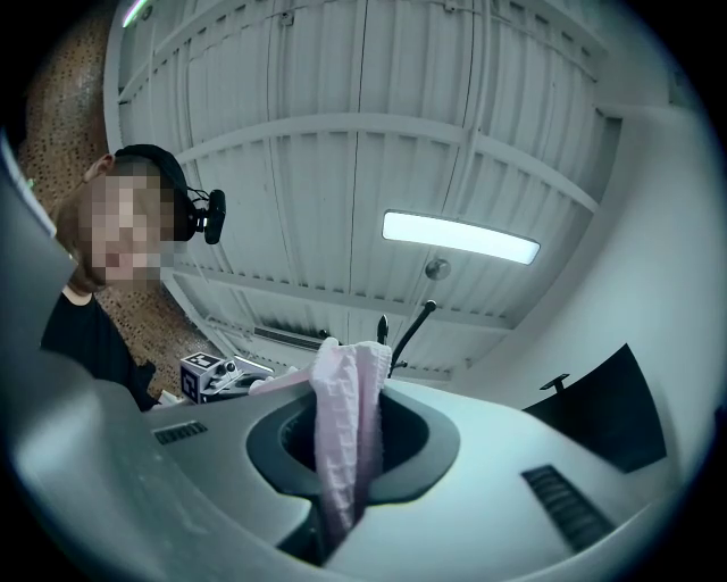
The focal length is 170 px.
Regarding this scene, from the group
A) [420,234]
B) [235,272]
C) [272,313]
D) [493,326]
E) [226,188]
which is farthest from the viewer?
[272,313]

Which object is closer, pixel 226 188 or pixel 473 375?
pixel 226 188

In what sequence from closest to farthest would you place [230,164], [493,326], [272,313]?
[230,164] < [493,326] < [272,313]

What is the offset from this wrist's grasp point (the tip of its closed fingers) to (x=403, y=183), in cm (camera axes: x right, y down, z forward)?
(35.1, -86.7, 108.6)

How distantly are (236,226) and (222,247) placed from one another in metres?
0.54

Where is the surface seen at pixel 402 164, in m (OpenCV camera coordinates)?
(0.321, -0.925, 1.097)

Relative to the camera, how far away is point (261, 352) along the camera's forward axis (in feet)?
12.15

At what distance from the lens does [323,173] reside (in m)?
1.24

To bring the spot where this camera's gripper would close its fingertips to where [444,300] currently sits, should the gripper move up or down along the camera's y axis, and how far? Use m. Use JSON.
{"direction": "down", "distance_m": 0.097}

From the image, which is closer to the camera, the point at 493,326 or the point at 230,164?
the point at 230,164

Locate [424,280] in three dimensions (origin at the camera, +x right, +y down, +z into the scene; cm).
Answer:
(67.0, -8.0, 171.1)

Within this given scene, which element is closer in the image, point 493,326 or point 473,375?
point 493,326

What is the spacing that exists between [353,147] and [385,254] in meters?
0.97

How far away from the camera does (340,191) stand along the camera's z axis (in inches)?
52.32

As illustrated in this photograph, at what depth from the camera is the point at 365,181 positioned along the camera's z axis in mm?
1238

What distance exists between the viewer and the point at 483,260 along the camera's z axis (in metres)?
1.46

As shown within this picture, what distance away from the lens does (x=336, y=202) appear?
4.592 ft

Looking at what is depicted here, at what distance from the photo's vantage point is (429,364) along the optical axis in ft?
9.71

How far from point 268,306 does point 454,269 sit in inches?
106.13

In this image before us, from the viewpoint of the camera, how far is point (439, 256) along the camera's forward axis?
153.8 cm

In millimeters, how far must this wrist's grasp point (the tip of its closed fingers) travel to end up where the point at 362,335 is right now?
2629

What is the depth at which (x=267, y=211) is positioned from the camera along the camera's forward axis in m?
1.54

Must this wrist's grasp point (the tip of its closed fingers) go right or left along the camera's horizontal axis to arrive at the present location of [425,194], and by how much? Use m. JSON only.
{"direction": "right", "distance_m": 0.528}

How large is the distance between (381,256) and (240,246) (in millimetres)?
1753

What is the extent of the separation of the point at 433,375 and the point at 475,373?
938 millimetres

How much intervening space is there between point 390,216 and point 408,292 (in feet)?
3.67

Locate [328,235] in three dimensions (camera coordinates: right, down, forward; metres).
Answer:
(-0.304, -0.513, 1.630)
